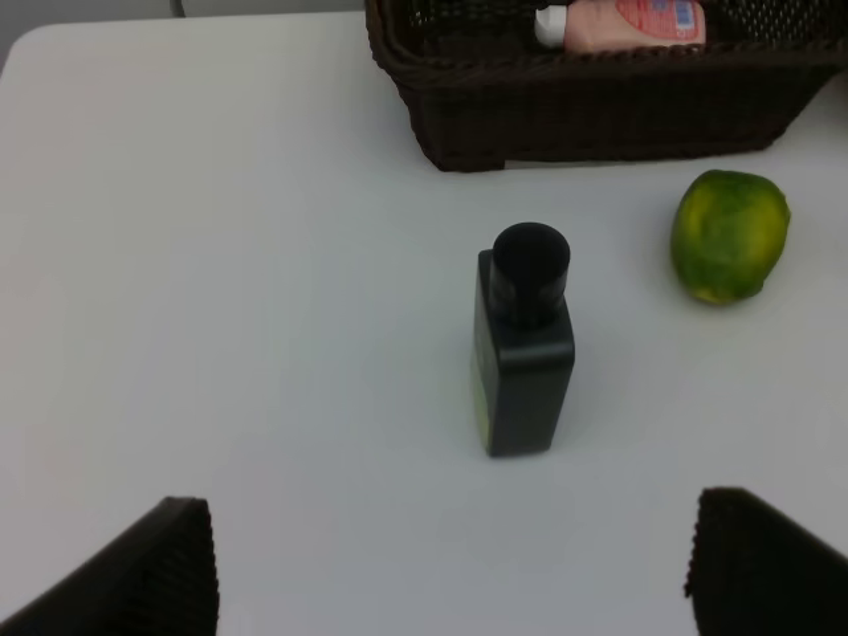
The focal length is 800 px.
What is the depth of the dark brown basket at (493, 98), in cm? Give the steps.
True size ≈ 24.8 cm
Opposite edges: (396, 85), (822, 85)
Size in the image = 822 - 396 = 426 px
Depth = focal length · true size / size in the image = 800 · 24.8 / 426 = 46.6 cm
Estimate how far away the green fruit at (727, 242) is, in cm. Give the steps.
True size ≈ 7.5 cm
Opposite edges: (712, 303), (744, 174)
Size in the image = √((744 - 712)² + (303 - 174)²) = 133 px
Depth = focal length · true size / size in the image = 800 · 7.5 / 133 = 45.1 cm
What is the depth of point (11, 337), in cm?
46.8
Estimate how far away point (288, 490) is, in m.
0.413
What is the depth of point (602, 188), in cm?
52.8
